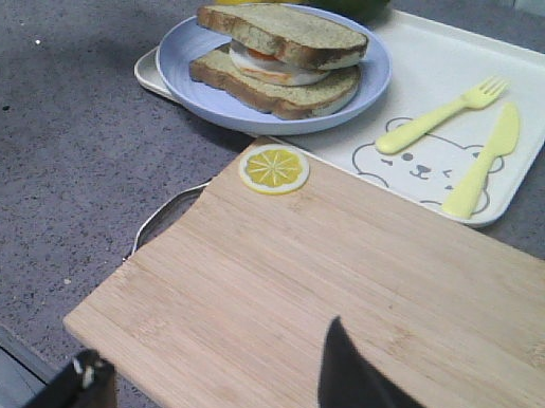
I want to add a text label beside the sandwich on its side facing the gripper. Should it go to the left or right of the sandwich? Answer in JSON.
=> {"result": "left"}
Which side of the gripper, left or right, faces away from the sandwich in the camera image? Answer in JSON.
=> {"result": "left"}
